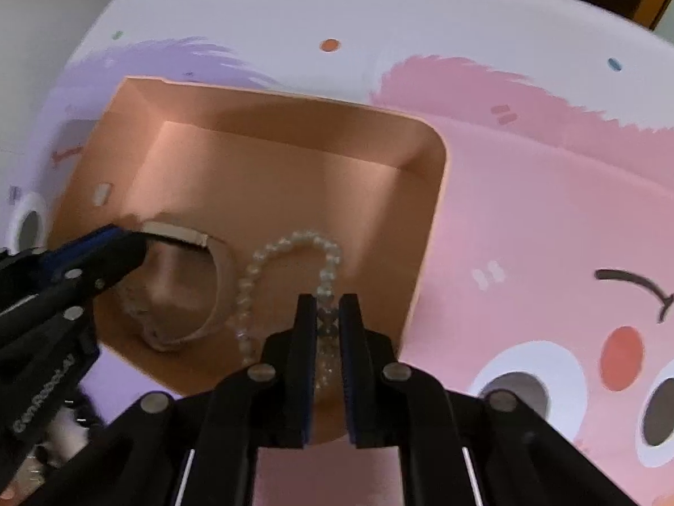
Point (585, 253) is 0 millimetres above the table.
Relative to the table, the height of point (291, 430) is 81 millimetres.
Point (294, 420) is 79 millimetres above the table.
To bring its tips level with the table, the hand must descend 26 millimetres.
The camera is 158 millimetres above the table.
